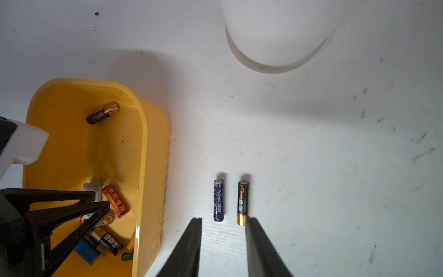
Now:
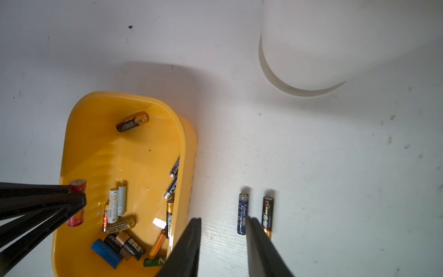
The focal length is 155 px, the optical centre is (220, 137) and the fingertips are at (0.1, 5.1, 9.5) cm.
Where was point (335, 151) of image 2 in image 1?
[309, 130]
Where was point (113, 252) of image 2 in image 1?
[90, 248]
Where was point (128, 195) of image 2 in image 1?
[103, 190]
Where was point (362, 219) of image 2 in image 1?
[339, 197]
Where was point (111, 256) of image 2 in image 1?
[88, 252]
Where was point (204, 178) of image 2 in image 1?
[179, 166]
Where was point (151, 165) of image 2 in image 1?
[124, 156]
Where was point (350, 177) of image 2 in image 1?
[325, 156]
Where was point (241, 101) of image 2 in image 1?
[212, 84]
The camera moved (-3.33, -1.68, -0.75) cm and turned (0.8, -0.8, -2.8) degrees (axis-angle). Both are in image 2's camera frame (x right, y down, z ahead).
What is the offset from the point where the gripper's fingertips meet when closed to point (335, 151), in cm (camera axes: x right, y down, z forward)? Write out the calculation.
In image 1: (309, 130)
Lens distortion: small
Corrected for the turn = (309, 130) rotated by (-0.8, 0.8, 2.8) degrees = (312, 137)
Shift in x = 312 - 335 = -23 px
Pixels from centre = 312 - 220 = 92 px
Depth = (focal length × move right - pixels from centre × move ahead) / shift = (155 × (-3.33) - 92 × (-0.75)) / (-23) = (-516.15 - (-69)) / (-23) = -447.15 / (-23) = 19.4 cm
Right of the camera = (x - centre x) × depth / focal length = (335 - 220) × 19.4 / 155 = 14.4 cm
Down from the camera = (y - centre y) × depth / focal length = (151 - 137) × 19.4 / 155 = 1.8 cm
From the fingertips = (right, down, depth) - fingertips = (14.4, 1.8, 19.4) - (0.1, 5.1, 9.5) = (14.3, -3.3, 9.9) cm
Between the fingers? no
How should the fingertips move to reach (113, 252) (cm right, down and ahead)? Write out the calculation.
In image 1: (90, 248)
Lens distortion: small
Corrected for the turn = (90, 248) rotated by (-0.8, 0.8, 2.8) degrees = (87, 244)
Shift in x = 87 - 113 = -26 px
Pixels from centre = 87 - 220 = -133 px
Depth = (focal length × move right - pixels from centre × move ahead) / shift = (155 × (-3.33) - (-133) × (-0.75)) / (-26) = (-516.15 - 99.75) / (-26) = -615.9 / (-26) = 23.7 cm
Right of the camera ≈ -16.4 cm
Down from the camera ≈ 16.4 cm
From the fingertips = (right, down, depth) - fingertips = (-16.4, 16.4, 23.7) - (0.1, 5.1, 9.5) = (-16.5, 11.3, 14.2) cm
Between the fingers? no
